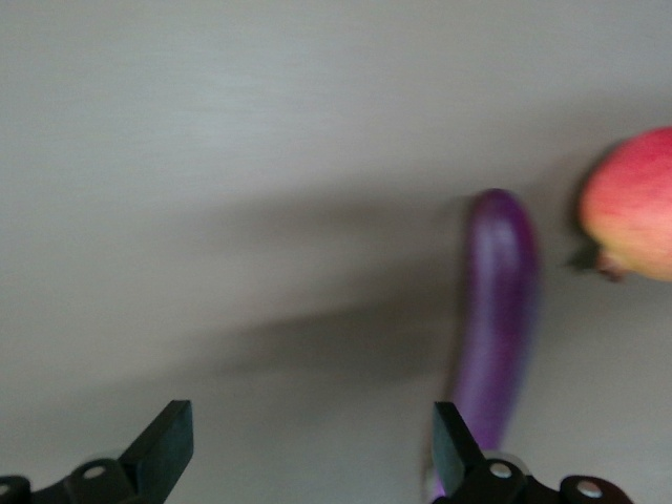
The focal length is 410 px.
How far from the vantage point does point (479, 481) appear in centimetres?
10.0

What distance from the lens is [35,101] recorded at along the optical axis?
0.208 m

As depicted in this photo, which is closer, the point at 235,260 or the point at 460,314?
the point at 235,260

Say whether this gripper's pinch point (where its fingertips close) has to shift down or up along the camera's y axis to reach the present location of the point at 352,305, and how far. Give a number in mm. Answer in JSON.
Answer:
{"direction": "up", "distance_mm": 32}

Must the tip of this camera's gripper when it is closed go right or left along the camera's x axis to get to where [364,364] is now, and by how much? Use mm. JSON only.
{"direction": "right", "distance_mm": 27}

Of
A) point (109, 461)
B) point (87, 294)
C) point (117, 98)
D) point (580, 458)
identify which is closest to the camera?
point (109, 461)

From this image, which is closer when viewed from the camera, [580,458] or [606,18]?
[606,18]

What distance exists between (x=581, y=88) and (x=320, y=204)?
0.166 metres

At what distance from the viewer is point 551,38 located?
0.744ft

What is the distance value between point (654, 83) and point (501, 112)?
0.094m

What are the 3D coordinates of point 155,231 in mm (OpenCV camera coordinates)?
(-104, -14, 230)

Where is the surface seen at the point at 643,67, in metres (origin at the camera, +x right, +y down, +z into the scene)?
(0.177, -0.110, 0.235)

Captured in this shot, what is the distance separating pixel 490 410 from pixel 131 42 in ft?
0.929

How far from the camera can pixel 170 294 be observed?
0.784 ft

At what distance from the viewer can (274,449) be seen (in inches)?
10.65

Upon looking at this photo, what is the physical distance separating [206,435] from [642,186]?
0.284 m

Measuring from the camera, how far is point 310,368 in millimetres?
259

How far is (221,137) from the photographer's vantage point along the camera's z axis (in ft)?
0.725

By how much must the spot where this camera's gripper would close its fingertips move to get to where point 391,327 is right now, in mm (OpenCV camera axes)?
(43, -18, 94)

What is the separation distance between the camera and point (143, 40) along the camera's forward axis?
207 millimetres

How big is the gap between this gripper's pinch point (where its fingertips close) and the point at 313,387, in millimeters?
101

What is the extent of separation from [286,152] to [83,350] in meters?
0.169

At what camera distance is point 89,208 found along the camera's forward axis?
0.223 metres

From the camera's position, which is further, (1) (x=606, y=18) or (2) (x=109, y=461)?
(1) (x=606, y=18)

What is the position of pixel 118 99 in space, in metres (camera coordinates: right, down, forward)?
(-0.116, -0.083, 0.212)

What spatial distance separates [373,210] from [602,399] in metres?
0.218

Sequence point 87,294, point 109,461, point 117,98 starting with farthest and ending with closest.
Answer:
point 87,294, point 117,98, point 109,461
